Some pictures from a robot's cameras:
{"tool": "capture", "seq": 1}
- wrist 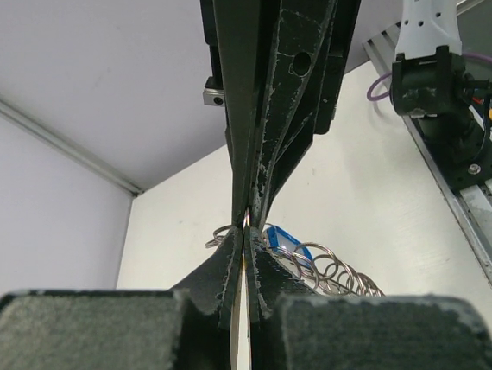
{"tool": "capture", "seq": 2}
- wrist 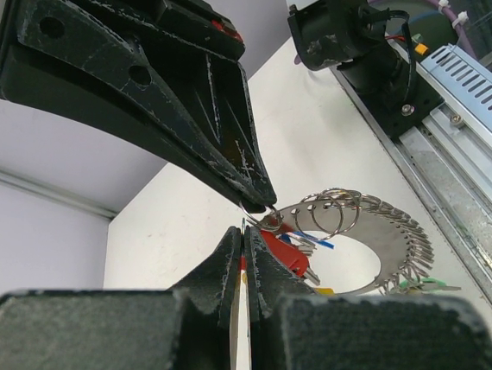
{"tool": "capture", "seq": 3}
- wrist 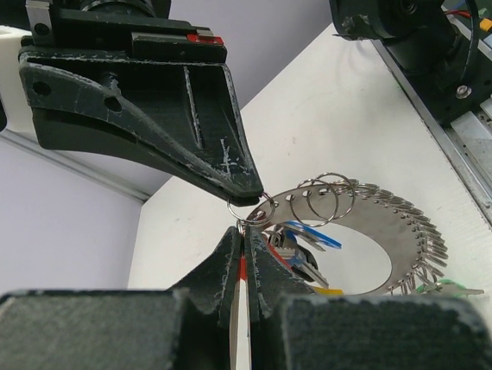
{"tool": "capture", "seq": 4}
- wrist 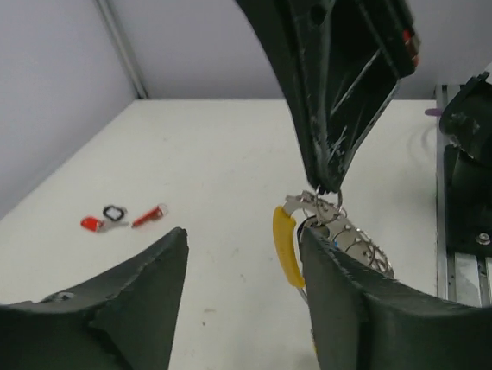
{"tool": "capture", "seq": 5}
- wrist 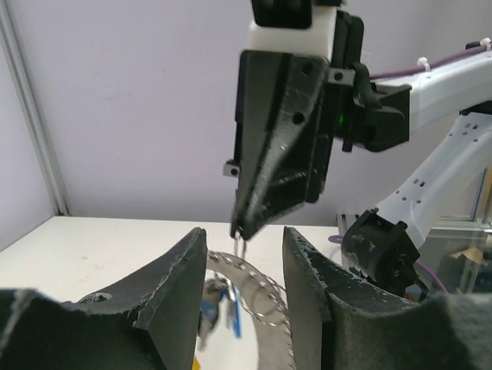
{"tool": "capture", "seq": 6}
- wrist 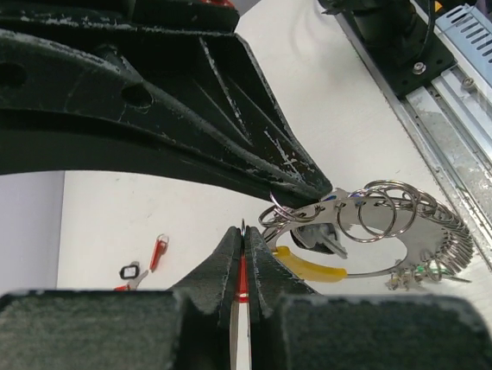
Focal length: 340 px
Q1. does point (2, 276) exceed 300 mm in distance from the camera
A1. Yes

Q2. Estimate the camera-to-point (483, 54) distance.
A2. 365 mm

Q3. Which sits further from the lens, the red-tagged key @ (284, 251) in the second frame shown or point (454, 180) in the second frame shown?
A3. Point (454, 180) in the second frame shown

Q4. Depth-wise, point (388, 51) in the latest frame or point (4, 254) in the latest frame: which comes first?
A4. Point (388, 51) in the latest frame

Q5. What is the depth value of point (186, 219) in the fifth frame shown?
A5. 848 mm

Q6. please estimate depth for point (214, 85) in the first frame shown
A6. 201 mm

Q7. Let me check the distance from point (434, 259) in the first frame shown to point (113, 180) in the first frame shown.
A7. 823 mm

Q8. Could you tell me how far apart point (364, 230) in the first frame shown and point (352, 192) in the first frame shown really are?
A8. 73 mm

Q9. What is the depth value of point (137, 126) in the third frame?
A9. 164 mm

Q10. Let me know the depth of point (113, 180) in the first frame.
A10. 958 mm

